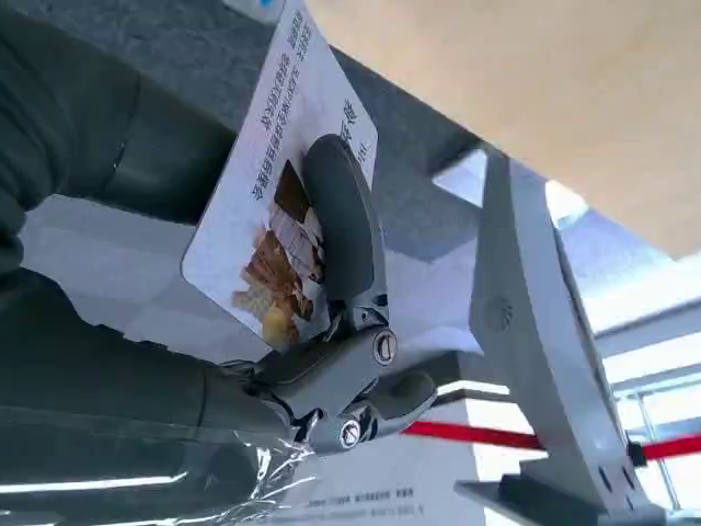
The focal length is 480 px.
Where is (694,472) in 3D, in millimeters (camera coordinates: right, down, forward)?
(2164, 1320, 2923)

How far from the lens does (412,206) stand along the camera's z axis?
5.554 ft

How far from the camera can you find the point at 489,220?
1.364m

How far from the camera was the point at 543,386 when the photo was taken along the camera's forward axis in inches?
42.46

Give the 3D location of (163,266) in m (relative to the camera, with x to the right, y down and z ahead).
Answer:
(-0.766, 0.016, 1.946)

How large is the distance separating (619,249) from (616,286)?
1.552 ft

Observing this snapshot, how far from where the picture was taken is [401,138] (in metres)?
1.378

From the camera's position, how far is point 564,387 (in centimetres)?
107.3

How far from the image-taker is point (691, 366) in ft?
10.522

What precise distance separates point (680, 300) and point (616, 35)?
3192mm

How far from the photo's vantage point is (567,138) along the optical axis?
30.2 cm

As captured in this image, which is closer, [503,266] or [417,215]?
[503,266]

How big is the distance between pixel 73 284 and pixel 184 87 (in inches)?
47.87

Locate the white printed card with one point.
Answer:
[277,209]

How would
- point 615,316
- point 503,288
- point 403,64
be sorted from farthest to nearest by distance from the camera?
point 615,316 → point 503,288 → point 403,64

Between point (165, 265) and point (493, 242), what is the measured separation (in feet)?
4.294

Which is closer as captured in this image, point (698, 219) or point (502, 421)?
point (698, 219)

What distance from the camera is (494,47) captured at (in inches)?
9.37
